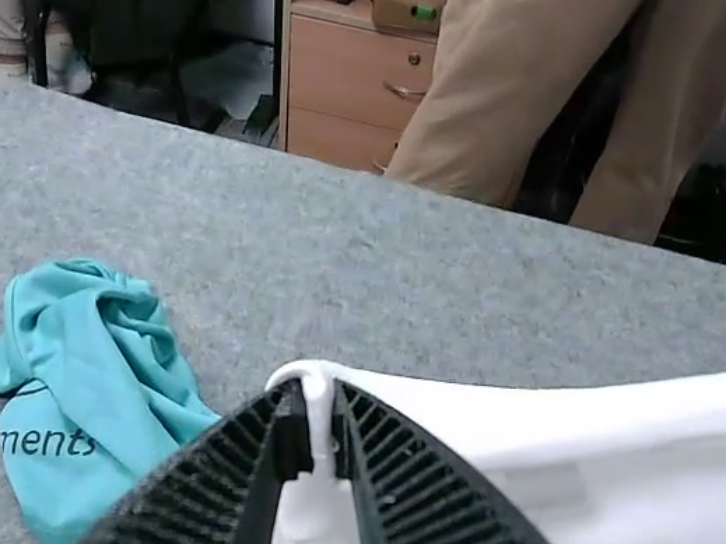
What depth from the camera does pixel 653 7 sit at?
72.1 centimetres

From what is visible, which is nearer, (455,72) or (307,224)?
(307,224)

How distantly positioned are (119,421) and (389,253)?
0.254 metres

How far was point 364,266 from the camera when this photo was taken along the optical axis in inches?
20.46

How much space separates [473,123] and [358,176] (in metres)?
0.208

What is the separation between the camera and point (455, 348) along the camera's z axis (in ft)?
1.516

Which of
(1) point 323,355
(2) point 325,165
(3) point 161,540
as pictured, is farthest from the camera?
(2) point 325,165

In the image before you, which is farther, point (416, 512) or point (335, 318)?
point (335, 318)

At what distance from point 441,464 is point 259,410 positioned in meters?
0.037

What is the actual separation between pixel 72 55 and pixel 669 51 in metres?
1.360

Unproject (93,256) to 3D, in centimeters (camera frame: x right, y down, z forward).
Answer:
(-21.9, -1.2, 51.2)

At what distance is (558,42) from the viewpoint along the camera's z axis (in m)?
0.681

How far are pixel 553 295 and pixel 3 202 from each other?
47.6 centimetres

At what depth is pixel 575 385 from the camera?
0.445m

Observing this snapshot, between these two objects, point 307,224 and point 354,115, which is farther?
point 354,115

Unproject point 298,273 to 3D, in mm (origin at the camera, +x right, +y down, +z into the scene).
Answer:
(-52, 1, 511)

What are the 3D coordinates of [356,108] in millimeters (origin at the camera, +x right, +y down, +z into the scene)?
(-14, -321, 1256)

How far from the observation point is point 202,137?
2.100ft

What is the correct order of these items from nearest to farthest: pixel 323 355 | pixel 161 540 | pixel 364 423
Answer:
pixel 161 540
pixel 364 423
pixel 323 355

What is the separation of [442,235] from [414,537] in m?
0.474

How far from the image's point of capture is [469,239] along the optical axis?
548 millimetres

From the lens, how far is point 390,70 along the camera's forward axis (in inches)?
46.94

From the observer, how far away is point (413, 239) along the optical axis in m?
0.546
